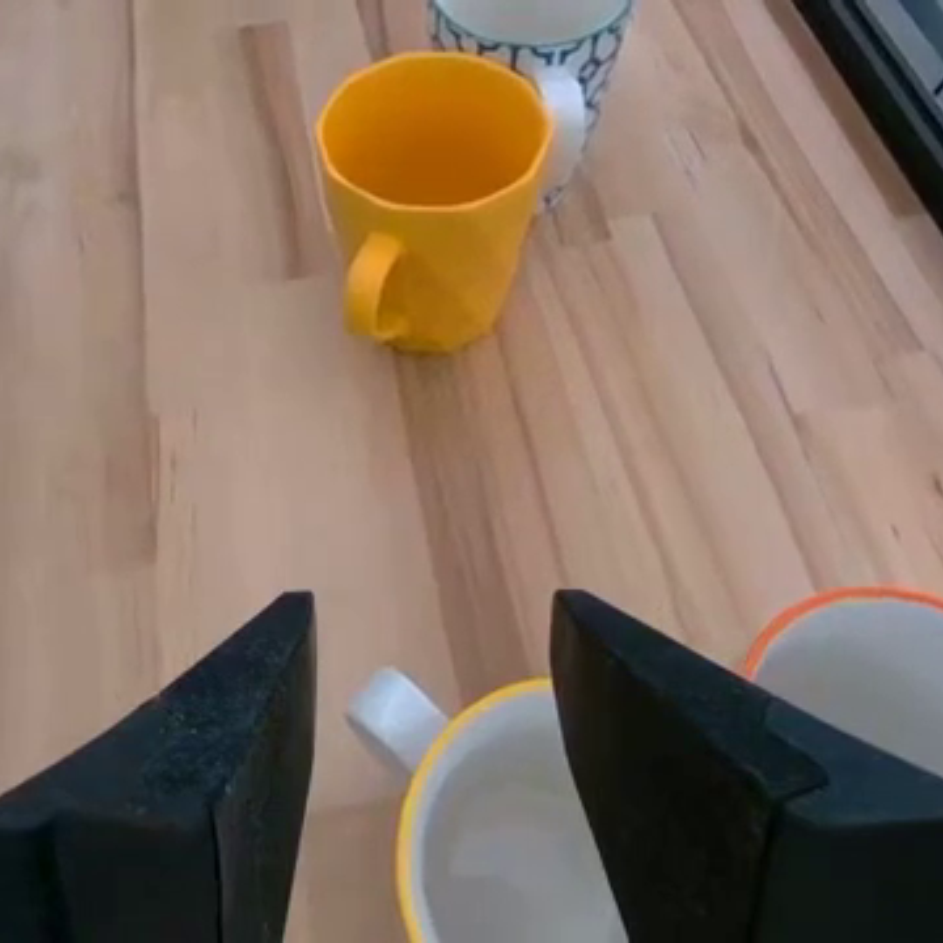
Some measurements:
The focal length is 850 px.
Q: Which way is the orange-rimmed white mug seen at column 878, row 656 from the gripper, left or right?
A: right
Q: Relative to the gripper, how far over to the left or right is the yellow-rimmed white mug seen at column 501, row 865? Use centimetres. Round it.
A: 3 right
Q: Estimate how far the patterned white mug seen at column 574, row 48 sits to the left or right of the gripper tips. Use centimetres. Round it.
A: 7 right
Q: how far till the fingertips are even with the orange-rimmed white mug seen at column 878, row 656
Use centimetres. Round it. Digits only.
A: 10
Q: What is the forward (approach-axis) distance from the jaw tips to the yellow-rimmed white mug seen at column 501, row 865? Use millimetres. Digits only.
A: 103
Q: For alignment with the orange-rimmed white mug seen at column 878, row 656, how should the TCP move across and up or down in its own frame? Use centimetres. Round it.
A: 13 right, 7 down
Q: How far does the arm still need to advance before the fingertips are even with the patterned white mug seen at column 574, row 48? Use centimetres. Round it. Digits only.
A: 28
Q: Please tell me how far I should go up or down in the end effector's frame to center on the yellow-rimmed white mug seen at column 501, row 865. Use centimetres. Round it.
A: 15 down
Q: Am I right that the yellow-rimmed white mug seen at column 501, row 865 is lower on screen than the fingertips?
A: yes
